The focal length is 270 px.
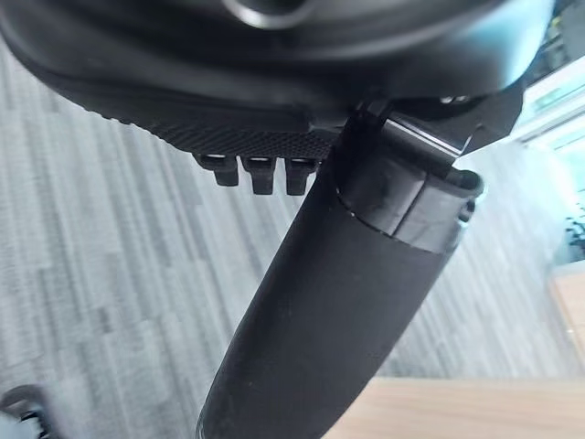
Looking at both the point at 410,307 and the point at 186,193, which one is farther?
the point at 186,193

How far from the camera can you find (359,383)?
6.4cm

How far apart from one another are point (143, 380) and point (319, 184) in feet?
2.197

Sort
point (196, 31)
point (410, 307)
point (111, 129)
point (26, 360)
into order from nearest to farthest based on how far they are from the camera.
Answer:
point (196, 31), point (410, 307), point (26, 360), point (111, 129)

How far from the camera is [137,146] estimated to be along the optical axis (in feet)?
2.299

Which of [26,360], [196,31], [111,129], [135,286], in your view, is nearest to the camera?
[196,31]

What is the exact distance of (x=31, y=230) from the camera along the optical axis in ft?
1.756

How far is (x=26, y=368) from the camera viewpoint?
47.0 centimetres

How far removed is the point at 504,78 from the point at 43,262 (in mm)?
728

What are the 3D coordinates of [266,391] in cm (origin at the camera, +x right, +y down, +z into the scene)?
(-0.9, 4.0, 6.8)

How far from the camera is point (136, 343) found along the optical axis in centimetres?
57.0

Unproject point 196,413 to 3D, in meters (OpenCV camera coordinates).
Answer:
(-0.229, 0.389, 0.590)

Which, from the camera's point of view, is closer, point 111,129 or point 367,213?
point 367,213

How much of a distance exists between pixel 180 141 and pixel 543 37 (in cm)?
8.4

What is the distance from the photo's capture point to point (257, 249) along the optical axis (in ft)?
2.660

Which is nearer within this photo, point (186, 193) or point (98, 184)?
point (98, 184)

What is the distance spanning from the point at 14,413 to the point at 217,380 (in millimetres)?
616

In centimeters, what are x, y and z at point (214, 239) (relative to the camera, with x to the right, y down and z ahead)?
(-23.9, 1.6, 74.0)

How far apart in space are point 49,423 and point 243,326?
0.635 meters

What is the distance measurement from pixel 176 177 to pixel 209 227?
0.157 m

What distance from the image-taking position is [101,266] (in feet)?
1.901

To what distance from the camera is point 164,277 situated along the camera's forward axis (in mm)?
641

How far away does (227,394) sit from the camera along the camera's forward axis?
0.075m
